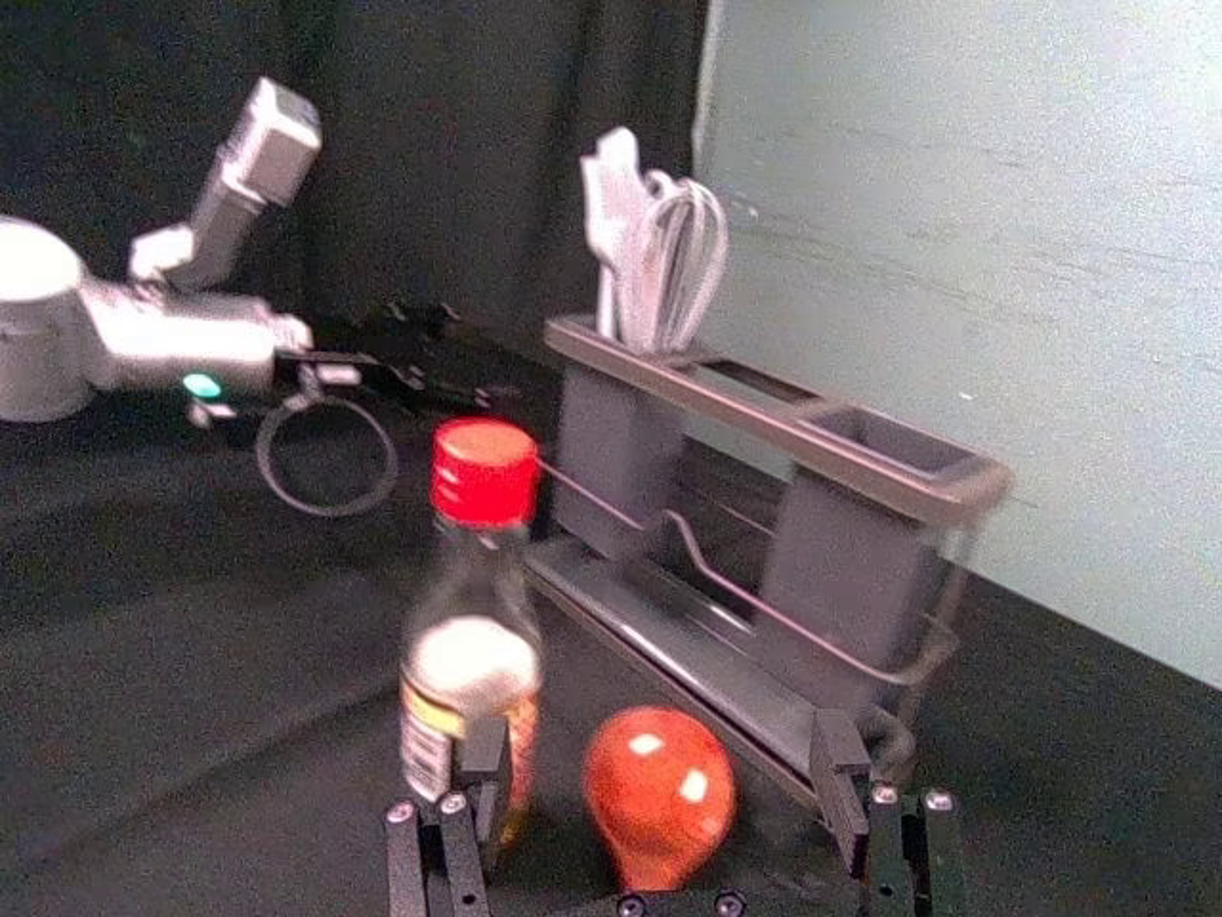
the red cap distance from lens (inches) = 8.6
width across the red cap (inches) = 1.2
